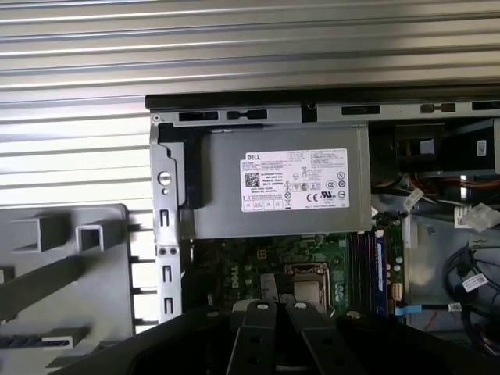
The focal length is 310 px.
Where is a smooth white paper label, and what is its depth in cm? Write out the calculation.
Position in the image: (301, 179)
Edge pixels: (241, 182), (348, 177)
Size in the image = sqrt((348 - 241)^2 + (182 - 177)^2) = 107 px
True size ≈ 7.8 cm
Depth = focal length * true size / size in the image = 310 * 7.8 / 107 = 22.6 cm
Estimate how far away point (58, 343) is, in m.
0.35
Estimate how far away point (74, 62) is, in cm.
37.2
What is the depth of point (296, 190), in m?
0.22
